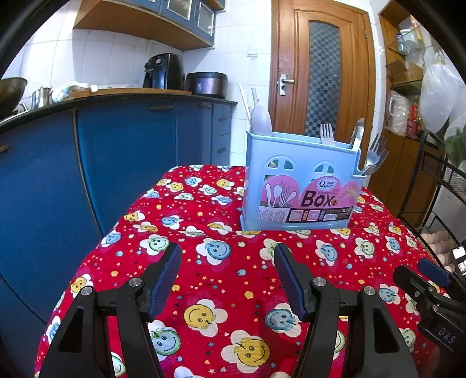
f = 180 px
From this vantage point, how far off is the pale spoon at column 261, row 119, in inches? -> 7.3 inches.
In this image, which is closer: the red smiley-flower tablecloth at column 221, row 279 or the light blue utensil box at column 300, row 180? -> The red smiley-flower tablecloth.
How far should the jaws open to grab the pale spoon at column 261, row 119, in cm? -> 2.3 centimeters.
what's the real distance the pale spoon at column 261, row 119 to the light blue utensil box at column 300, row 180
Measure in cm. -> 8.7 centimeters.
